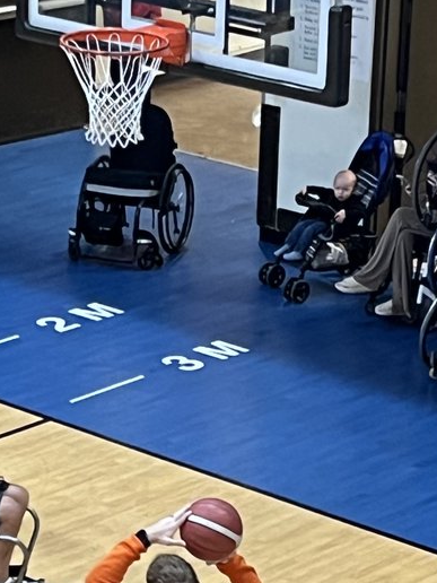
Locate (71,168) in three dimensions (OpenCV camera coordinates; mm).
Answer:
(-1299, -1085, 18808)

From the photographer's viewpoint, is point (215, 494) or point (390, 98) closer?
point (215, 494)

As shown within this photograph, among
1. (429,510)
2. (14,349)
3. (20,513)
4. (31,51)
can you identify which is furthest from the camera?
(31,51)

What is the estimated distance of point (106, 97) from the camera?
14194 millimetres

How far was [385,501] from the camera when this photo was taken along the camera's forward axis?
1209 cm

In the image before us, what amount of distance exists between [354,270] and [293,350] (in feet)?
4.99

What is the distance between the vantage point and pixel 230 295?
15.5 m

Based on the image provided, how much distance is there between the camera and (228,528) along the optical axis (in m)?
8.01

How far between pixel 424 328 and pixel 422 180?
3.80 feet

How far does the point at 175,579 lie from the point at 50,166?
11.3 meters

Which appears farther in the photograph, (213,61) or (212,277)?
(212,277)

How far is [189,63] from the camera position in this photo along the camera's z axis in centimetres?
1330

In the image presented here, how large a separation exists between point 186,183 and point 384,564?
18.3 ft

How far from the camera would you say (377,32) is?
1586 cm

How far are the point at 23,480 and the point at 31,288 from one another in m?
3.61

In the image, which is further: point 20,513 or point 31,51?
point 31,51

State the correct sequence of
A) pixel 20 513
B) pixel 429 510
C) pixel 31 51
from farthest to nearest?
pixel 31 51
pixel 429 510
pixel 20 513

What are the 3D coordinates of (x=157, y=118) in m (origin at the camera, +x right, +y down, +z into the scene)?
(-0.46, -1.30, 15.94)

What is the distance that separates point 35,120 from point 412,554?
934 cm

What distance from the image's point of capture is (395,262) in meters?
15.0

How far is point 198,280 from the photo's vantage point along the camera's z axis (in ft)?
51.9

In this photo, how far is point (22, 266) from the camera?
1600 cm

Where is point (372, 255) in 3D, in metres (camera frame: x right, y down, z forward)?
(1.11, -0.26, 15.45)
